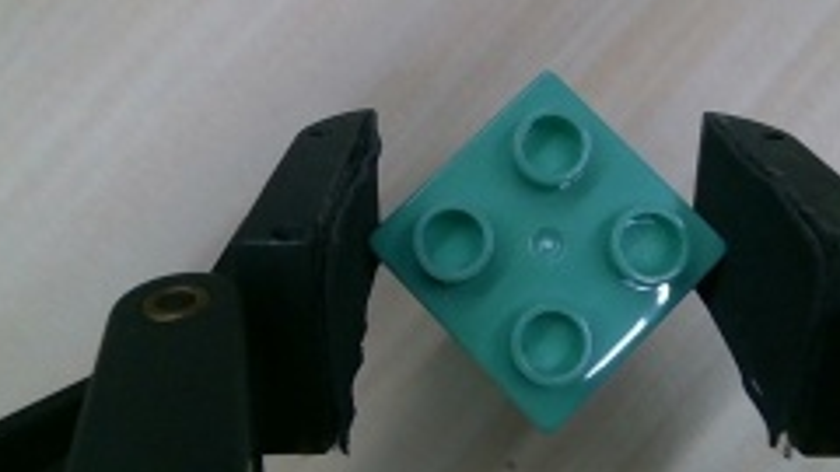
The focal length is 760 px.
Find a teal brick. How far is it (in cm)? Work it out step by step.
Location: (544, 246)
Edges: (455, 158), (638, 341)
Size in pixels = sqrt((638 - 455)**2 + (341 - 158)**2) = 259 px
Actual size ~ 3.0 cm
Depth = focal length * actual size / size in pixels = 760 * 3.0 / 259 = 8.8 cm
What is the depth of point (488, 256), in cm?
8.6
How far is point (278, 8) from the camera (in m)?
0.149
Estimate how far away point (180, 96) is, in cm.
14.4
